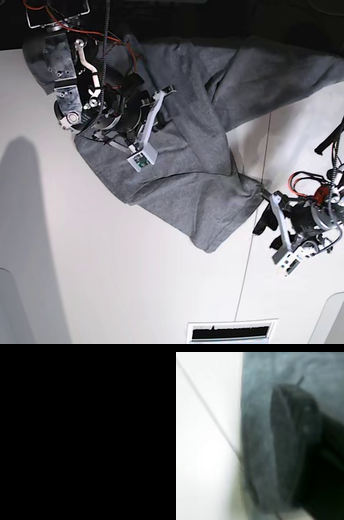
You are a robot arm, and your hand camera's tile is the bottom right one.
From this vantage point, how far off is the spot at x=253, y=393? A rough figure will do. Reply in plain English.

The depth of the spot at x=253, y=393 is 216 mm.

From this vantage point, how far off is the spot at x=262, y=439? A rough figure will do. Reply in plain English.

The depth of the spot at x=262, y=439 is 211 mm.

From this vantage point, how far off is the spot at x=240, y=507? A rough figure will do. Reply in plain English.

The depth of the spot at x=240, y=507 is 210 mm.

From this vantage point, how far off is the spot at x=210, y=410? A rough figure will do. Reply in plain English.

The depth of the spot at x=210, y=410 is 219 mm.

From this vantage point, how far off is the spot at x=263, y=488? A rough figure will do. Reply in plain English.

The depth of the spot at x=263, y=488 is 207 mm.

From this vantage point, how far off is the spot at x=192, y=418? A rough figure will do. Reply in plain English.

The depth of the spot at x=192, y=418 is 220 mm.

